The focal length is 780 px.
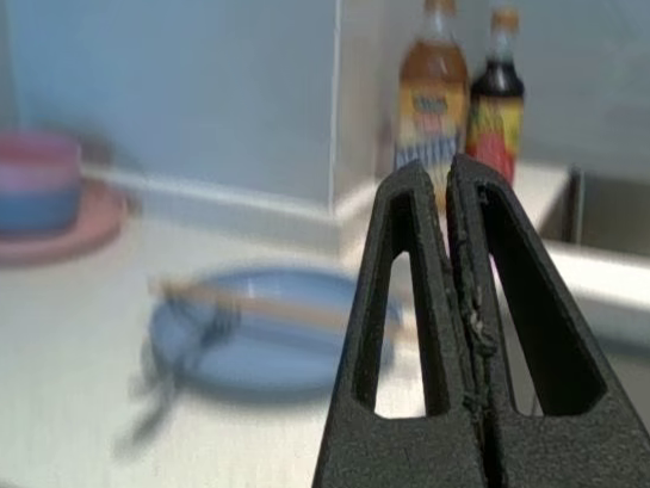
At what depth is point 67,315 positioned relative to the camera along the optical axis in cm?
66.9

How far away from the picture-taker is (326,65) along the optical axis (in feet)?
2.48

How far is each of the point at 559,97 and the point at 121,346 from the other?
2.930ft

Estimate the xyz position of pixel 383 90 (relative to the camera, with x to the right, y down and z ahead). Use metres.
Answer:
(0.064, -0.172, 0.868)

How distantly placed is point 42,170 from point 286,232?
0.828ft

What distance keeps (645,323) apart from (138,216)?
1.832 ft

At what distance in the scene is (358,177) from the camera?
2.795ft

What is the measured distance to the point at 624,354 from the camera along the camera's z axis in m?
0.76

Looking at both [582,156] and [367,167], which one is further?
[582,156]

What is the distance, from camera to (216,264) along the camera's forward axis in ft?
2.56

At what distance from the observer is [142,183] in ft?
2.94

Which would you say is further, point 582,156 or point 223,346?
point 582,156

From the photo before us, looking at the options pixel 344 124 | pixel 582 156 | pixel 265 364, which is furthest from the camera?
pixel 582 156

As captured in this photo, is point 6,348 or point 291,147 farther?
point 291,147

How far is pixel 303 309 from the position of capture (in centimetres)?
62.4

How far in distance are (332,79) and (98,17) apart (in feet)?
0.91

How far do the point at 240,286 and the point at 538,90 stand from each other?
75.9cm

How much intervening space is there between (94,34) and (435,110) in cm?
38.0

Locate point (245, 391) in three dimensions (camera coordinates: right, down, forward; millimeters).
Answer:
(-58, 106, 558)

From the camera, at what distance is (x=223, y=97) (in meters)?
0.82

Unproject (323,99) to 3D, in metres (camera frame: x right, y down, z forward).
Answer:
(-0.003, -0.143, 0.772)

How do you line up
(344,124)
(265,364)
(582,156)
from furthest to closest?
(582,156) > (344,124) > (265,364)

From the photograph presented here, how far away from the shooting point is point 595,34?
1.19 metres
